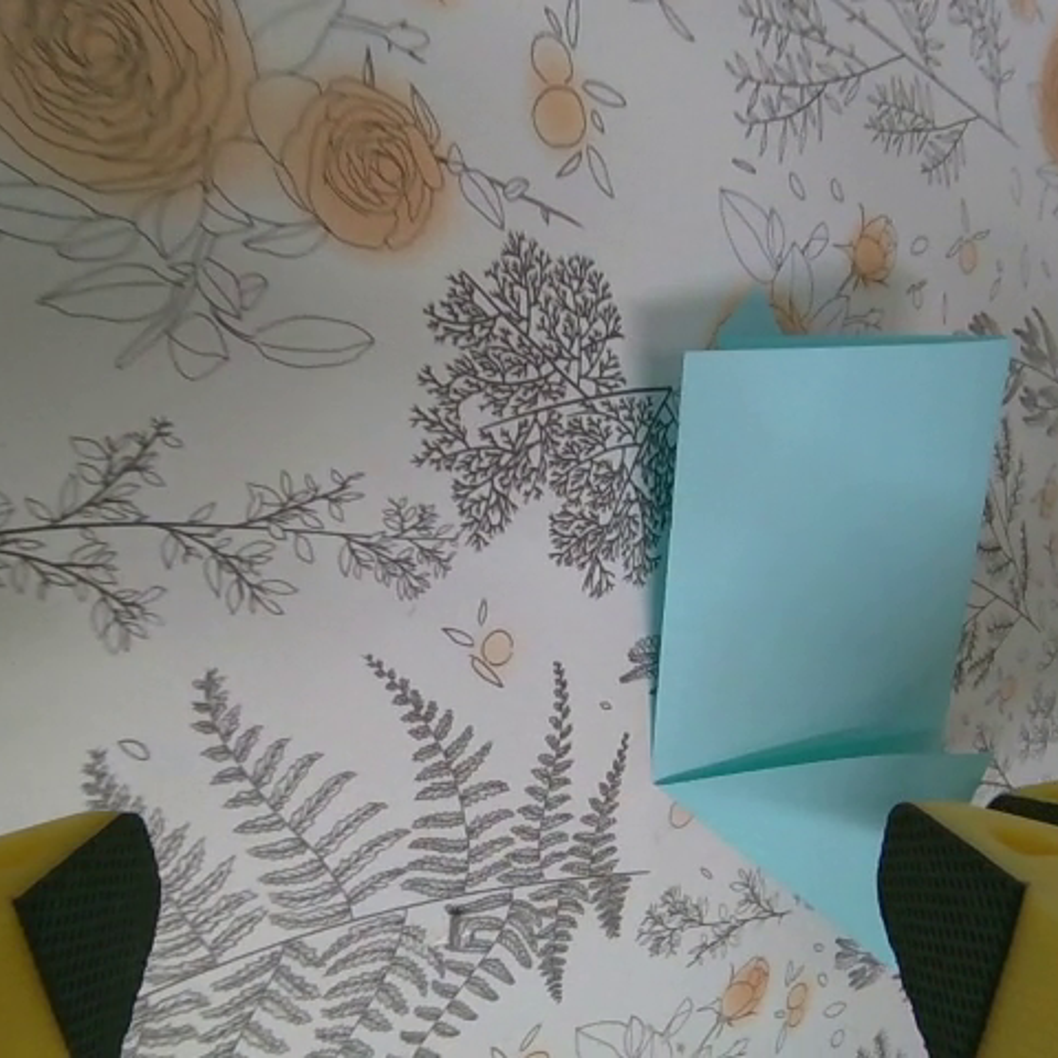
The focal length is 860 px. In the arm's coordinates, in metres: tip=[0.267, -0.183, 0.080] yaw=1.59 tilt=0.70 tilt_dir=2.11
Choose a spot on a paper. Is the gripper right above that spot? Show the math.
Paper: at (832, 452)
Going straight down, the gripper lands at: (289, 699)
Gap right in the image ≈ 0.123 m
Gap up in the image ≈ 0.038 m
Image right, in the arm's axes = (cos(yaw), sin(yaw)) = (cos(1.59), sin(1.59)) = (-0.019, 1.000)
Image up, in the arm's axes = (-sin(yaw), cos(yaw)) = (-1.000, -0.019)
Move = gap right × image right + gap up × image up = 0.123 × (-0.019, 1.000) + 0.038 × (-1.000, -0.019) = (-0.040, 0.122) m
Goal = tip + move = (0.267, -0.183) + (-0.040, 0.122) = (0.227, -0.061) m
Distance to move = √((-0.040)² + 0.122²) = 0.128 m
Lined up (within 0.02 m)? 0.128 ≥ 0.02, so no
